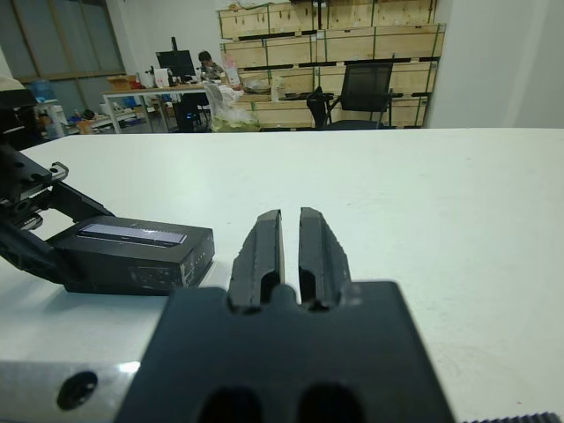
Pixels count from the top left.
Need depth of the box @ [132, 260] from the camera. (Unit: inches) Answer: about 7.3 inches
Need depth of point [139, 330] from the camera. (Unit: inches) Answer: about 6.9 inches
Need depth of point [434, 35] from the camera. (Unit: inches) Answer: about 81.8 inches
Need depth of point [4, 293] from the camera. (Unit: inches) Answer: about 8.3 inches
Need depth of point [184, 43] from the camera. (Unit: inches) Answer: about 144.5 inches
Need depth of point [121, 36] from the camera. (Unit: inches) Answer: about 157.2 inches
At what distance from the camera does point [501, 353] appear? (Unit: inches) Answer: about 5.7 inches
